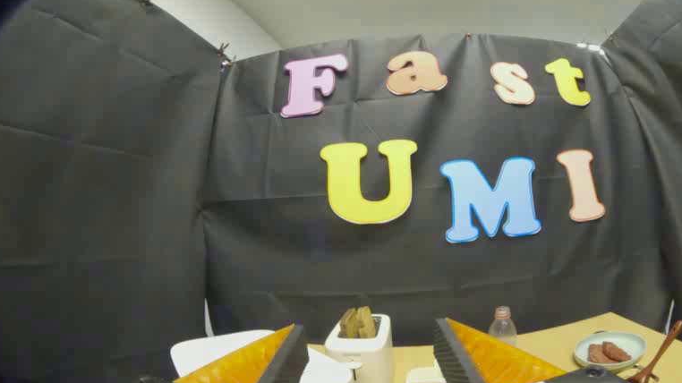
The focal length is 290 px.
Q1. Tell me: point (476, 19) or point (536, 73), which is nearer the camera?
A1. Point (536, 73) is closest.

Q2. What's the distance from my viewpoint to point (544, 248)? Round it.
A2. Its depth is about 75 cm.

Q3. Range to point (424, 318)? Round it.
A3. Estimated at 84 cm.

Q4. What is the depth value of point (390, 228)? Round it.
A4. Estimated at 95 cm.

